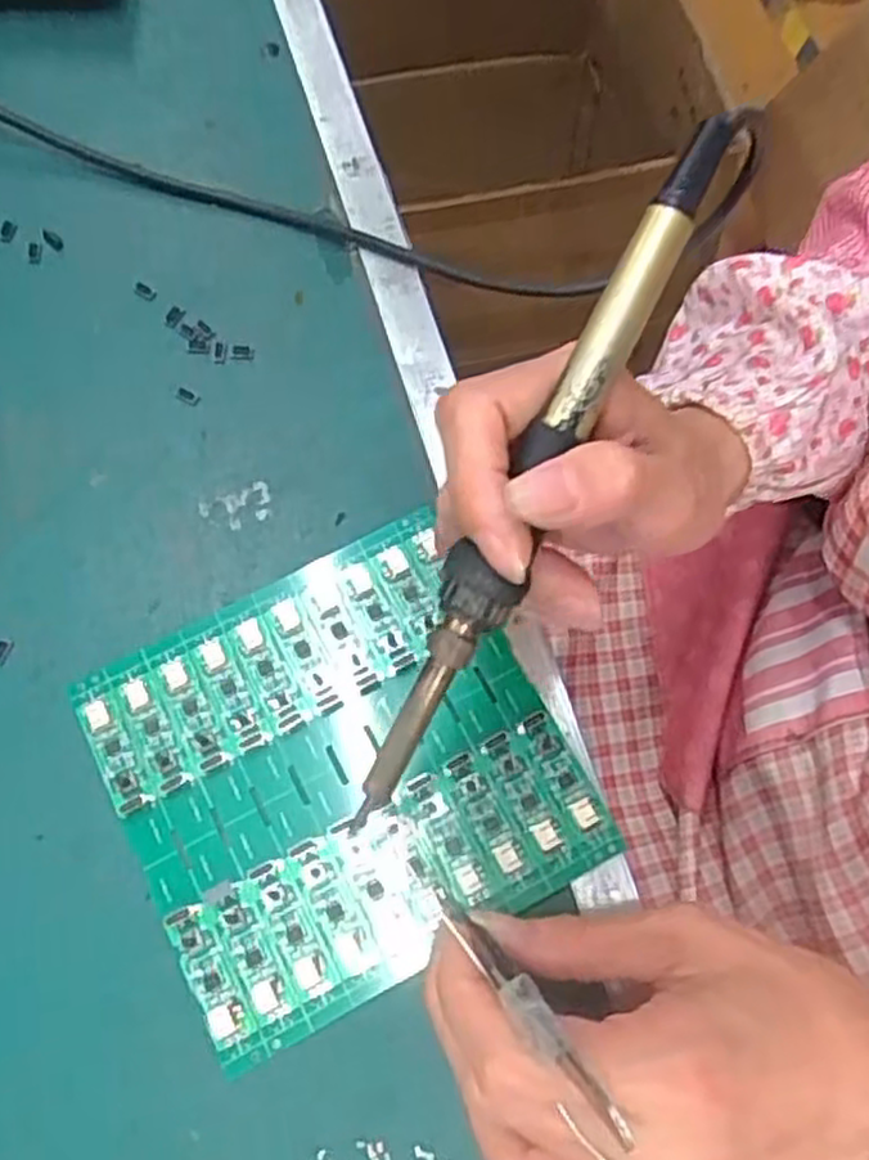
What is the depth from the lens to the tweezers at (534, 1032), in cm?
23.1
